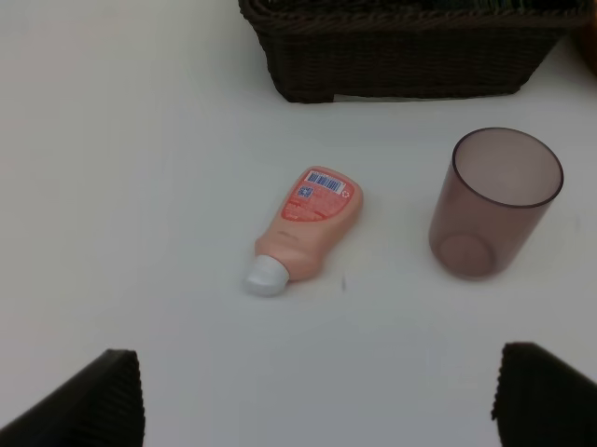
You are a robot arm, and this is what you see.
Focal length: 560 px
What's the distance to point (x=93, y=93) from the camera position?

539mm

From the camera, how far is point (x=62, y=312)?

402mm

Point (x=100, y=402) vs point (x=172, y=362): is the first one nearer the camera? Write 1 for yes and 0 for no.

1

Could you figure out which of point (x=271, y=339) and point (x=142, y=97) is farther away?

Point (x=142, y=97)

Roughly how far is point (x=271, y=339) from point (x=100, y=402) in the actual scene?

297mm

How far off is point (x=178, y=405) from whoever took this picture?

365mm

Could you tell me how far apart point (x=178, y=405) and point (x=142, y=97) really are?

302mm

